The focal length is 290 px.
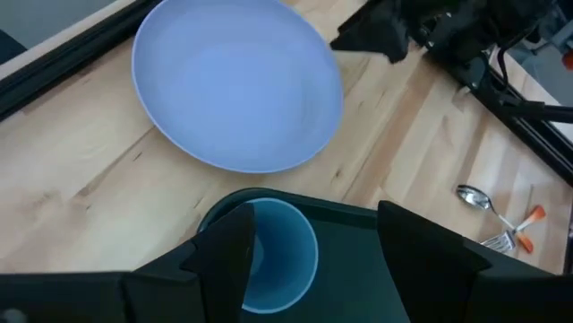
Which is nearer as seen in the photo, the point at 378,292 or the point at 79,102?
the point at 79,102

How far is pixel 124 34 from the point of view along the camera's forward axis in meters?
0.331

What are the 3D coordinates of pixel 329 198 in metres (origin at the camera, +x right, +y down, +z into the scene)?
(0.051, 0.044, 0.375)

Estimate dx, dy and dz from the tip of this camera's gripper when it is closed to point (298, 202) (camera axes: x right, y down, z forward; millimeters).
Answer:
(1, 24, 228)

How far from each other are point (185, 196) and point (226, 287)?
0.853 feet

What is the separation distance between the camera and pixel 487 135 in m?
0.527

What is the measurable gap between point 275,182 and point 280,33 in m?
0.211

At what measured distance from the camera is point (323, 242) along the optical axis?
352 millimetres

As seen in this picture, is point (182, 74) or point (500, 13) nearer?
point (182, 74)

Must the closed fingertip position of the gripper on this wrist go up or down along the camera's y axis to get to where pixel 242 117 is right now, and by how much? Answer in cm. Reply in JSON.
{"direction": "up", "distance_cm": 7.9}

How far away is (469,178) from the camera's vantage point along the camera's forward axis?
477mm

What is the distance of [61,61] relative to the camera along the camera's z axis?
0.296 metres

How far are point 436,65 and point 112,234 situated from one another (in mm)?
571

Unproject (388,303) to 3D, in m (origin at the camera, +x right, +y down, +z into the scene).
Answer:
(0.122, 0.171, 0.355)

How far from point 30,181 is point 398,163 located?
0.439 metres

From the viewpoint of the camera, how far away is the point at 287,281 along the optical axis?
10.07 inches

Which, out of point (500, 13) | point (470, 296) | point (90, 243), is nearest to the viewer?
point (470, 296)

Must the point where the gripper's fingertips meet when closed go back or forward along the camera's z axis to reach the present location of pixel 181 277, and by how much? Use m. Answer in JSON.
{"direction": "back", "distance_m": 0.054}

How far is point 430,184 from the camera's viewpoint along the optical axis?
17.47 inches

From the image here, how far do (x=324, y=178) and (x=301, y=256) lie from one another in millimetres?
148

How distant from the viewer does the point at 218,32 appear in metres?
0.382

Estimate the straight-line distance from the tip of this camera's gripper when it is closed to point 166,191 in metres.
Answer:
0.244

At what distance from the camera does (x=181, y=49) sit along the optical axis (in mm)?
356

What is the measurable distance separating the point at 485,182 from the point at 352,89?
28.2 cm

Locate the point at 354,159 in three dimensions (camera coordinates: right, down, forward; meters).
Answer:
(0.092, -0.008, 0.407)

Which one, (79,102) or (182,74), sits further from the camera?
(182,74)

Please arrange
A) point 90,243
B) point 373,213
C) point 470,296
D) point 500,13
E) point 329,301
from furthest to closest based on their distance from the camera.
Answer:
point 500,13, point 373,213, point 329,301, point 90,243, point 470,296
